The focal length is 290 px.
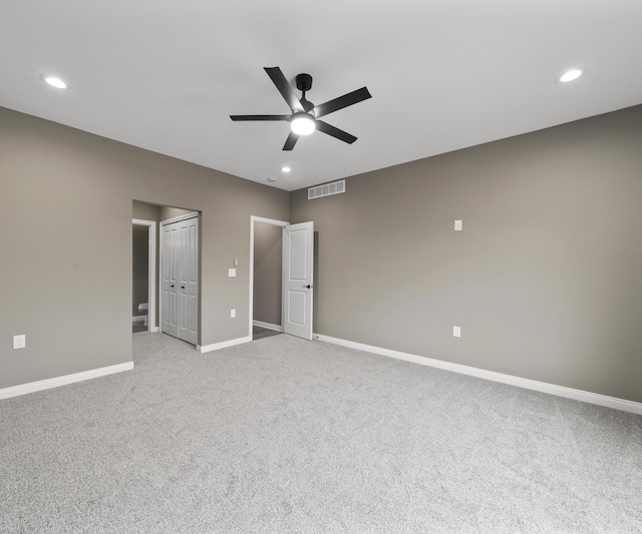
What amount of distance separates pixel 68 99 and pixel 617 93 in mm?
4749

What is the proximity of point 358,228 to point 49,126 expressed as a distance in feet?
12.6

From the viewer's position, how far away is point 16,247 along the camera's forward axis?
9.32ft

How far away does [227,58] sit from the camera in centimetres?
208

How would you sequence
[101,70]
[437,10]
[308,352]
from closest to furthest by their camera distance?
[437,10]
[101,70]
[308,352]

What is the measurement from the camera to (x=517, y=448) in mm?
2113

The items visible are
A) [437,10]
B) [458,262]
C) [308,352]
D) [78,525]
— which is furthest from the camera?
[308,352]

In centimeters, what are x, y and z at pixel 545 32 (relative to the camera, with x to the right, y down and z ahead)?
(140, -147, 184)

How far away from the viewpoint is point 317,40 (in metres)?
1.91

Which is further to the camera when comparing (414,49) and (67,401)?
(67,401)

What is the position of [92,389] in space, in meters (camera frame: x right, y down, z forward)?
(-2.33, 1.25, 3.00)

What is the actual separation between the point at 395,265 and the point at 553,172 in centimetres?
202

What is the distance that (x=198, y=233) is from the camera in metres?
4.41

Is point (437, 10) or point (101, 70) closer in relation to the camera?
point (437, 10)

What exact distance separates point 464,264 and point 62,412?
4326mm

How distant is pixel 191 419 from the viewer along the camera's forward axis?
2.44 m

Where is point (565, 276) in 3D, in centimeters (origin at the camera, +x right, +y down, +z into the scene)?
(248, 9, 298)

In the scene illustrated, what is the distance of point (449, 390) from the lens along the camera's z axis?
3.11 m

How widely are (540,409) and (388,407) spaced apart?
4.57 ft

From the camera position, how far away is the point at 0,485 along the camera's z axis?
1.67 m

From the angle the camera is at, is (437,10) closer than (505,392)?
Yes

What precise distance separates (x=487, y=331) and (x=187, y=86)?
3911mm

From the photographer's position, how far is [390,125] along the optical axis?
304cm
